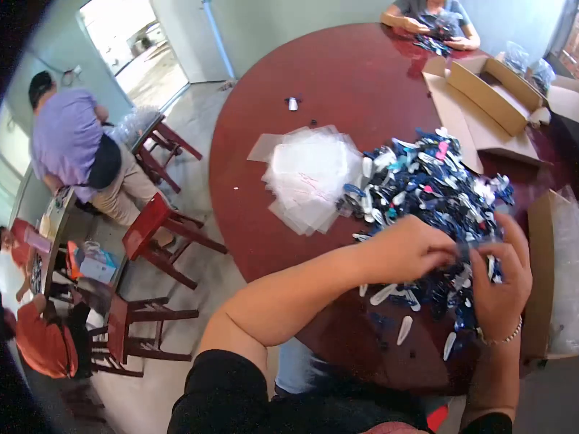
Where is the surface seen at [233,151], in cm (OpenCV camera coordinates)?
(-12.7, -14.2, 46.6)

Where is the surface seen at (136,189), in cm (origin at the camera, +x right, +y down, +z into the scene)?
(-85.7, -14.8, 100.8)

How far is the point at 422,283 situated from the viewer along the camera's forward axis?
0.279 metres

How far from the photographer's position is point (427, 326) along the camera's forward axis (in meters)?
0.264

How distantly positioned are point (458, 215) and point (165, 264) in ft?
4.103

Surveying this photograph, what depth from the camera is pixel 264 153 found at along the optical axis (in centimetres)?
43.6

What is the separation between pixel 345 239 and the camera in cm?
34.9

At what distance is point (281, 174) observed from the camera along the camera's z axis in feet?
1.332

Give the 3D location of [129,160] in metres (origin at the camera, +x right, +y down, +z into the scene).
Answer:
(-0.894, -0.302, 0.965)

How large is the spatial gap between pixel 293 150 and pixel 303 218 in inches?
5.50

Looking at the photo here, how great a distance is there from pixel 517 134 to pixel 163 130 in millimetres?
1964

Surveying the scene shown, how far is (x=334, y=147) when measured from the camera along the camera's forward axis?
1.341 feet

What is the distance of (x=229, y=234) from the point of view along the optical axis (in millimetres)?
402

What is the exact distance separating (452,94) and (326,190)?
474mm

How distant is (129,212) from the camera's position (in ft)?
3.509

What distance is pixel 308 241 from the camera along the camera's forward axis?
363 mm
